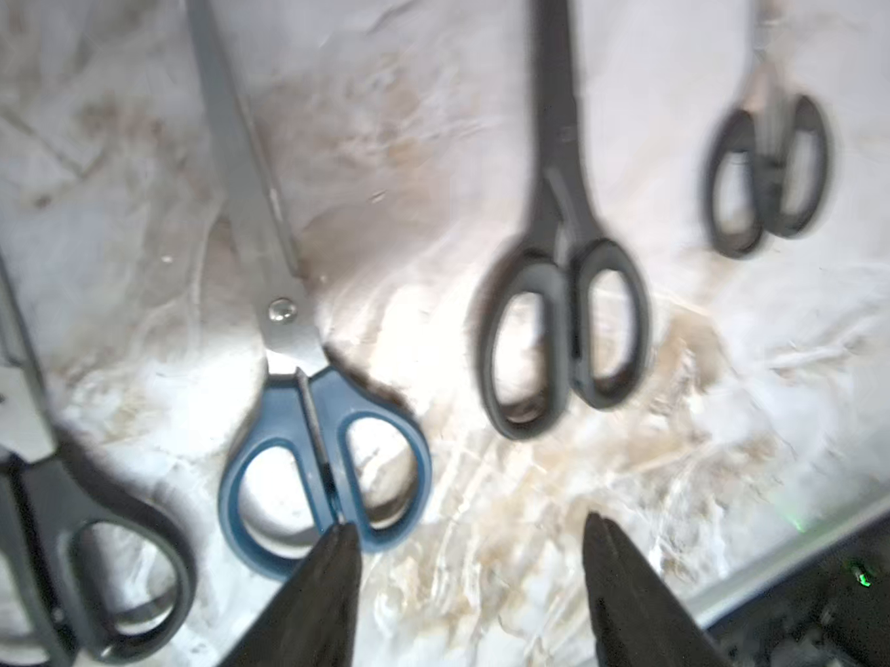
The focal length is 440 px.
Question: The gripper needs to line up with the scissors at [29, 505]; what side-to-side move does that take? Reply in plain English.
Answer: About 12.0 cm left.

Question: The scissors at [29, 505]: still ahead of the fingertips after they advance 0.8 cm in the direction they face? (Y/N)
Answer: Y

